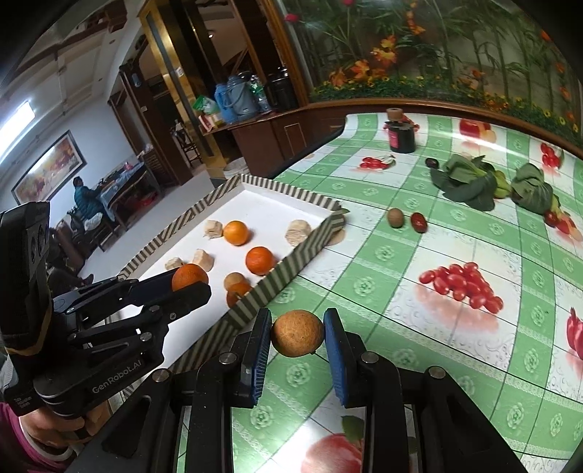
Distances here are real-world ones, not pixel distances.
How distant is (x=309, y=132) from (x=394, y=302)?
56.42 inches

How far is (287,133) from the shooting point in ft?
4.32

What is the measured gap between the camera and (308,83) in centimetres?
110.1

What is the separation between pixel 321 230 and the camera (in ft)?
0.80

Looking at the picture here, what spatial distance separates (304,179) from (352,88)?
1.05 meters

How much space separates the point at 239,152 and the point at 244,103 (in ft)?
2.35

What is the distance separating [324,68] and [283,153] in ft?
2.18

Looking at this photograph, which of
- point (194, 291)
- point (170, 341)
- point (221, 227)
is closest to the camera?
point (194, 291)

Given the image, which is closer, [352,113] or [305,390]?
[305,390]

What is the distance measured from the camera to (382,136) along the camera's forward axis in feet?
1.51

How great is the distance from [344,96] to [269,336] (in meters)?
1.38

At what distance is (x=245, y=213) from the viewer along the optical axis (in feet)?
1.16

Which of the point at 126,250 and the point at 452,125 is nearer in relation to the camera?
the point at 452,125

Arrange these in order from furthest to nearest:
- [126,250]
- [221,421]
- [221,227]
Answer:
1. [126,250]
2. [221,227]
3. [221,421]

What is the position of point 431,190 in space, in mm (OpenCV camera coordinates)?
(208, -104, 281)

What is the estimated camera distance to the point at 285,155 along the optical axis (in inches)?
56.49

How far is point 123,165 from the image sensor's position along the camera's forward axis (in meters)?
3.14

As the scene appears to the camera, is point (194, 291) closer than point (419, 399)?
No

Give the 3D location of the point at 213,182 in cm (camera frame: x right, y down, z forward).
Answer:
(-89.1, -85.7, 230.4)

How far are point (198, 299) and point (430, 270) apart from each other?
8.49 inches

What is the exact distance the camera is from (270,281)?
0.22m

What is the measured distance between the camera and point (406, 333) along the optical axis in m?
0.17

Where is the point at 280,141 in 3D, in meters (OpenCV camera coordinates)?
(-0.089, -0.785, 1.357)
